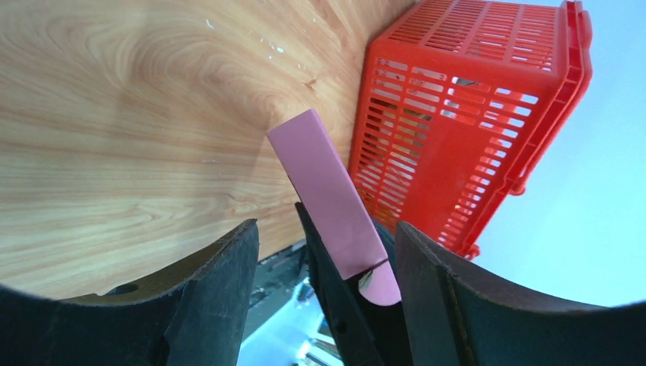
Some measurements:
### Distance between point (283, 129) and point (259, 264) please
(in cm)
Approx. 24.6cm

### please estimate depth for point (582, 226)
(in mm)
Approx. 717mm

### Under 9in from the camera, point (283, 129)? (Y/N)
Y

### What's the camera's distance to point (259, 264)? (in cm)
Approx. 38.0cm

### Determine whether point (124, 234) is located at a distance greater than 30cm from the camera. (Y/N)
N

